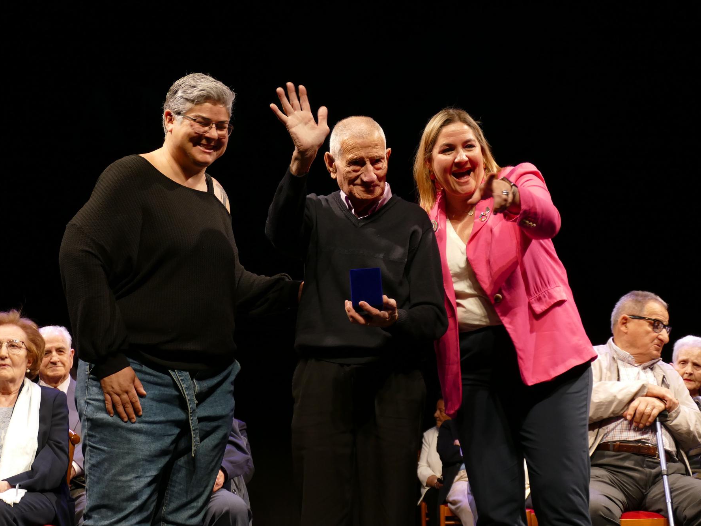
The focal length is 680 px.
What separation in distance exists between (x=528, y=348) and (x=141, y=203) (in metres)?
1.01

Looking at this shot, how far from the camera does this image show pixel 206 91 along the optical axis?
5.43 feet

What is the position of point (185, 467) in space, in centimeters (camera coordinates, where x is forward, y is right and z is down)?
(161, -39, 48)

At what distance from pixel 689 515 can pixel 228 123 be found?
2396mm

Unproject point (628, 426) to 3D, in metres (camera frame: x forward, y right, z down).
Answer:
(2.93, 1.18, 0.69)

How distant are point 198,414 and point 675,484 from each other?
2.19m

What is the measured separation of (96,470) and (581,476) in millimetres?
1156

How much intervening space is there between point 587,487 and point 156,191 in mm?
1290

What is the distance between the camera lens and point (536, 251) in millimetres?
1834

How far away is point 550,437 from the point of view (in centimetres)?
171

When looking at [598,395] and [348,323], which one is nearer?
[348,323]

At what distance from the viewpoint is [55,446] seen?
2.71 meters

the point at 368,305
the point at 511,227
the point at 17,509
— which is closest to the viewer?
the point at 368,305

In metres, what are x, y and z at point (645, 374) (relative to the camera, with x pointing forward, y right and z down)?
(3.15, 1.34, 0.51)

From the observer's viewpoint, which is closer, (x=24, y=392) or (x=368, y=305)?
(x=368, y=305)

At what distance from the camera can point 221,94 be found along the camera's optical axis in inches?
66.4

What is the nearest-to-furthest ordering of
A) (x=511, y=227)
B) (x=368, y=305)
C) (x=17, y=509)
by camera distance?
(x=368, y=305) < (x=511, y=227) < (x=17, y=509)

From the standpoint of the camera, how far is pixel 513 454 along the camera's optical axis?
1794 millimetres

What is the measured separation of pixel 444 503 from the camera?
3519mm

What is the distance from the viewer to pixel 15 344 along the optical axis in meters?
2.88

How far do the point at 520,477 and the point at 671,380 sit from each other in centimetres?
168

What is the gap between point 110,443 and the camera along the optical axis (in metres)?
1.50

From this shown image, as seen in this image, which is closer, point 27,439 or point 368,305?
point 368,305
